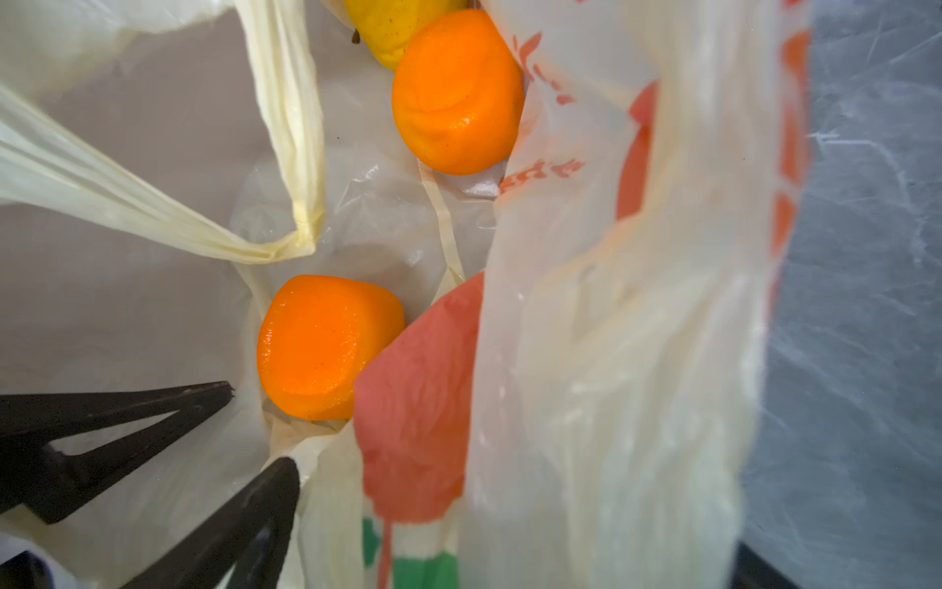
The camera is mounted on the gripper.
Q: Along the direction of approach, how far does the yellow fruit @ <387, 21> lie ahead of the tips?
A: 14.6 cm
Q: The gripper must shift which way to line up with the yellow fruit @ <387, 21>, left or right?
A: Left
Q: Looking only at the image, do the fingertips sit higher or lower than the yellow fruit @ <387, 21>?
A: Lower
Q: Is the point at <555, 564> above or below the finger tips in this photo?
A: Below
